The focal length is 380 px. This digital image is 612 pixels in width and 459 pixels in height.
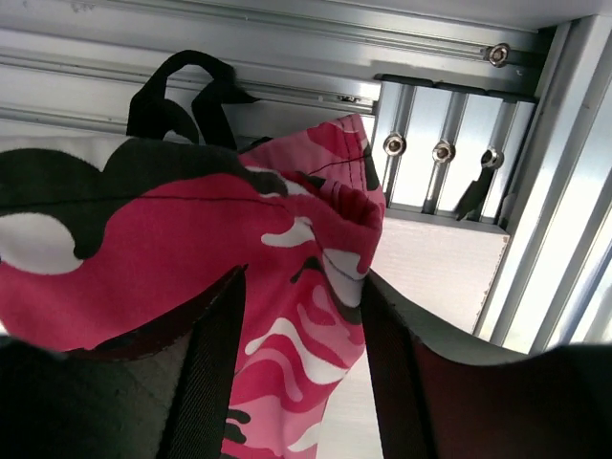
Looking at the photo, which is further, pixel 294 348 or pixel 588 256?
pixel 588 256

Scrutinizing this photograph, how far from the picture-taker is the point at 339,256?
0.14 metres

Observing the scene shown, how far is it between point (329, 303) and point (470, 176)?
5.10 inches

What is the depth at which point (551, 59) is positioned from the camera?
20.1cm

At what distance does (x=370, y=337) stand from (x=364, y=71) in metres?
0.16

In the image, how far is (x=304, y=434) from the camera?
204mm

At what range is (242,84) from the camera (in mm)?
210

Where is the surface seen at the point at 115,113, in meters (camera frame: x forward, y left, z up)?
(0.213, 0.110, 0.066)

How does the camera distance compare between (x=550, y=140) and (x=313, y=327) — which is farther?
(x=550, y=140)

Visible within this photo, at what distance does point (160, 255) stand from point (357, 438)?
0.23 meters

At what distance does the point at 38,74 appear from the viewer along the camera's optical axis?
0.21m

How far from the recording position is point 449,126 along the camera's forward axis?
0.21 meters

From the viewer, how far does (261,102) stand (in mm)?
213

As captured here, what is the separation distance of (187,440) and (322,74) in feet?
0.61

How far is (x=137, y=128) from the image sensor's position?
19.6 centimetres

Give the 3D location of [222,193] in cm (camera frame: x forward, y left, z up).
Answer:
(14.5, 3.3, 1.4)

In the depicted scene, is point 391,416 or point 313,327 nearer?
point 391,416

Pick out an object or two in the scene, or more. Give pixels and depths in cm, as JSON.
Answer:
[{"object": "bunched leg cuff", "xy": [335, 221], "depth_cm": 14.5}]
